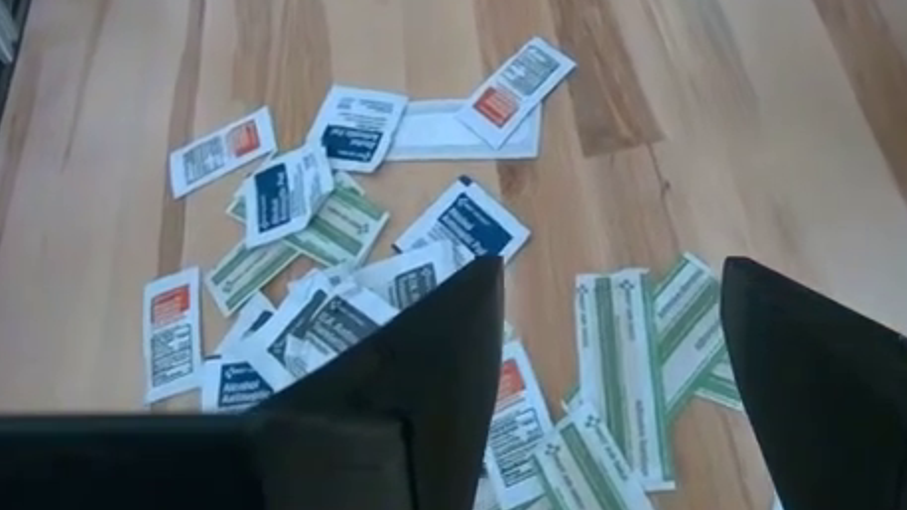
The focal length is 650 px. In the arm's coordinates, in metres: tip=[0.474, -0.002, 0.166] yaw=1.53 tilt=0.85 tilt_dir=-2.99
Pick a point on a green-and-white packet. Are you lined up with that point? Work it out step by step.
Green-and-white packet: pixel (620, 368)
Going straight down, the gripper lands at: (668, 408)
Error right in the picture ≈ -0.019 m
Error up in the picture ≈ 0.016 m
Picture right, in the arm's axes = (cos(yaw), sin(yaw)) = (cos(1.53), sin(1.53)) = (0.041, 0.999)
Picture up, in the arm's axes = (-sin(yaw), cos(yaw)) = (-0.999, 0.041)
Move = error right * picture right + error up * picture up = -0.019 * (0.041, 0.999) + 0.016 * (-0.999, 0.041) = (-0.017, -0.018) m
Target = tip + move = (0.474, -0.002) + (-0.017, -0.018) = (0.457, -0.020) m
Length of the move = sqrt((-0.017)^2 + (-0.018)^2) = 0.025 m
Lined up (within 0.02 m)? 0.025 >= 0.02, so no
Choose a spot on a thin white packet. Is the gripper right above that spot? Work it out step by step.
Thin white packet: pixel (536, 68)
Going straight down, the gripper lands at: (668, 408)
Error right in the picture ≈ -0.055 m
Error up in the picture ≈ 0.171 m
Picture right, in the arm's axes = (cos(yaw), sin(yaw)) = (cos(1.53), sin(1.53)) = (0.041, 0.999)
Picture up, in the arm's axes = (-sin(yaw), cos(yaw)) = (-0.999, 0.041)
Move = error right * picture right + error up * picture up = -0.055 * (0.041, 0.999) + 0.171 * (-0.999, 0.041) = (-0.173, -0.048) m
Target = tip + move = (0.474, -0.002) + (-0.173, -0.048) = (0.301, -0.050) m
Length of the move = sqrt((-0.173)^2 + (-0.048)^2) = 0.180 m
Lined up (within 0.02 m)? 0.180 >= 0.02, so no
